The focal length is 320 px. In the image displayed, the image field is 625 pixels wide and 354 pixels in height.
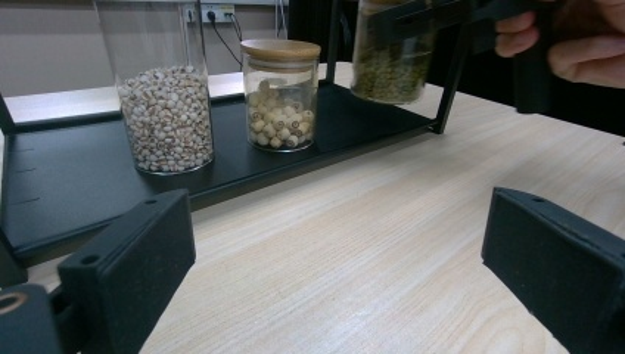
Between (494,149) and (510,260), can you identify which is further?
(494,149)

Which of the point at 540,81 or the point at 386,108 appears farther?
the point at 386,108

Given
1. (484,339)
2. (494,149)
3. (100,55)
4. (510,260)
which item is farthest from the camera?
(100,55)

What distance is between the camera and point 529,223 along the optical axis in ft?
0.238

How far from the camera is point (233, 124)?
13.82 inches

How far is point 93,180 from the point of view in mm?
232

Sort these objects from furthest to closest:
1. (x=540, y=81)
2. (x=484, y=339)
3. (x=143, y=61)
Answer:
1. (x=540, y=81)
2. (x=143, y=61)
3. (x=484, y=339)

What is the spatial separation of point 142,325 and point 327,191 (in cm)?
18.8

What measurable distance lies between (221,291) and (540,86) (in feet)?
0.963

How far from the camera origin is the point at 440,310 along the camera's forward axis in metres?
0.157

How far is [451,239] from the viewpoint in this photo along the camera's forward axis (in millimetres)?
208

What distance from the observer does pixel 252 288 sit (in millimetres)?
163

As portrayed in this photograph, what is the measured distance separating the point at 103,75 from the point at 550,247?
2087 millimetres

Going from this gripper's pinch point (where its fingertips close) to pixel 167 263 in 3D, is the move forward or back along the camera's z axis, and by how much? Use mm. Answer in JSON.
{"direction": "back", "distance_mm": 32}

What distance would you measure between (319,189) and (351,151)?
0.208 feet

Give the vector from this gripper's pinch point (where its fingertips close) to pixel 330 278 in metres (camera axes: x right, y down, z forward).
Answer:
(0.000, 0.047, 0.059)

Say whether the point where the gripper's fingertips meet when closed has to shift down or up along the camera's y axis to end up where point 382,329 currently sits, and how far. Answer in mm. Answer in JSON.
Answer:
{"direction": "down", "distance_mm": 62}

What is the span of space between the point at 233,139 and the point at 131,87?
113 mm

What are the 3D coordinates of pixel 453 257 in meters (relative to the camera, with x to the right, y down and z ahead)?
(0.085, 0.048, 0.193)

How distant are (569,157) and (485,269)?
9.91 inches

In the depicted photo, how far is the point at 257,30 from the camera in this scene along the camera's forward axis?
6.470ft

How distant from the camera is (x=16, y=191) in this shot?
0.700 ft

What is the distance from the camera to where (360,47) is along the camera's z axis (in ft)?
0.982

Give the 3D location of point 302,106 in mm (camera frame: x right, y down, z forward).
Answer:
(-9, -63, 287)

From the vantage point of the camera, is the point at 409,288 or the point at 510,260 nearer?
the point at 510,260

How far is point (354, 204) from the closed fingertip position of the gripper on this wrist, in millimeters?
127

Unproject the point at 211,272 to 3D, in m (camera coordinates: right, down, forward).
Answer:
(-0.054, 0.051, 0.171)
